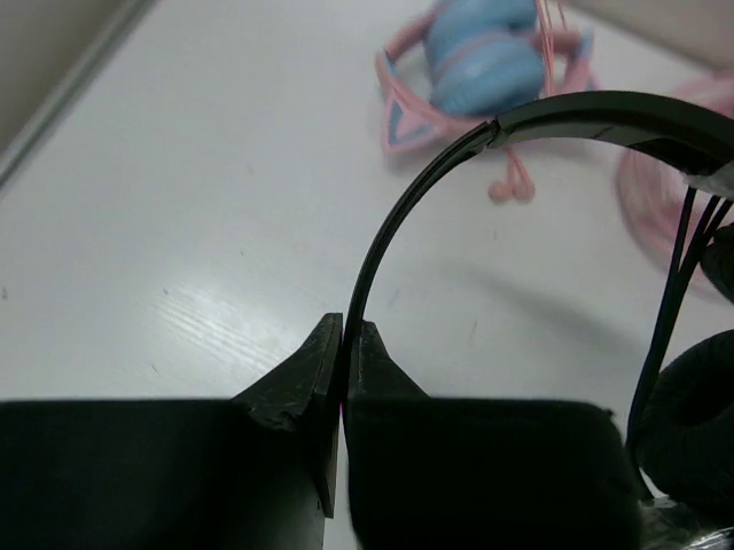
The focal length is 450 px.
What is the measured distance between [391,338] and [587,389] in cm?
15.0

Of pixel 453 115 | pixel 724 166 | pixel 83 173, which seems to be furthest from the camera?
pixel 83 173

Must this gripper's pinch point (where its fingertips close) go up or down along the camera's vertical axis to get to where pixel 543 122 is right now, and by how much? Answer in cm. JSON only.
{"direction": "up", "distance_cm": 6.1}

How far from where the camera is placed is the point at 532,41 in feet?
1.063

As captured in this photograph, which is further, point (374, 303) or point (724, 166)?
point (374, 303)

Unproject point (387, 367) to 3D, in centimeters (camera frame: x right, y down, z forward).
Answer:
(0.4, 2.0, 10.0)

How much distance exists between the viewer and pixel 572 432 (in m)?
0.033

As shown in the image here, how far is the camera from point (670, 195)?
31.9cm

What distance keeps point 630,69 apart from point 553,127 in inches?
14.09

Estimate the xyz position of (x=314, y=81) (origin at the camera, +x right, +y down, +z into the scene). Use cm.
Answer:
(-4.4, -16.8, 38.2)

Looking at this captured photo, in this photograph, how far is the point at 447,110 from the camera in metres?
0.325

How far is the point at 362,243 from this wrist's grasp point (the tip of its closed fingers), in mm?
206

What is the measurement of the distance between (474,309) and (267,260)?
0.161m

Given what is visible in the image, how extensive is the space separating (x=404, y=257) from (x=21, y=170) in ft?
1.027

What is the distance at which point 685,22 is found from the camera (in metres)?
0.379

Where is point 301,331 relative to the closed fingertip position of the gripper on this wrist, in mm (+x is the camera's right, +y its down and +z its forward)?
(-43, 22, 183)

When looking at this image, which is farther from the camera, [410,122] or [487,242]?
[487,242]

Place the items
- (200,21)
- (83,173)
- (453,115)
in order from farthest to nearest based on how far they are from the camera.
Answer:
(200,21), (83,173), (453,115)

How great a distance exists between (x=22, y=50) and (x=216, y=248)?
23.3 cm

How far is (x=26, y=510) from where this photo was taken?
0.097 feet

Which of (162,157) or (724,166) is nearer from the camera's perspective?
(724,166)

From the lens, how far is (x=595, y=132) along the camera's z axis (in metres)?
0.132

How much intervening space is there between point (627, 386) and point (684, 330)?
66mm

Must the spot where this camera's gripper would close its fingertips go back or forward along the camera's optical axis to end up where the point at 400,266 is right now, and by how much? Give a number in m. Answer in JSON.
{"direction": "forward", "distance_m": 0.198}

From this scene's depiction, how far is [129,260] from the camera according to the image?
0.339 meters

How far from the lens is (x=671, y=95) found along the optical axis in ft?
1.291

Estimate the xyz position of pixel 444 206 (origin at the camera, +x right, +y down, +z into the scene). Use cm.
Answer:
(6.2, -5.8, 36.1)
